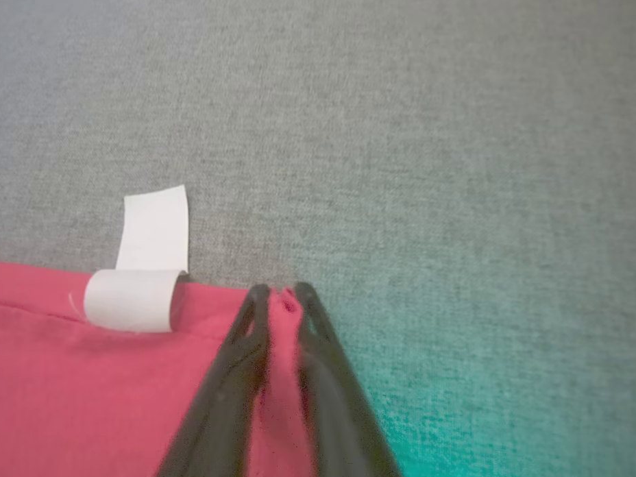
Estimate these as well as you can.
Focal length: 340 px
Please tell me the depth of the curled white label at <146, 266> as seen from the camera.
It's about 11.0 cm away.
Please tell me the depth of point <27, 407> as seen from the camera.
It's about 9.0 cm away.
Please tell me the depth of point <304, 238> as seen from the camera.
It's about 11.4 cm away.
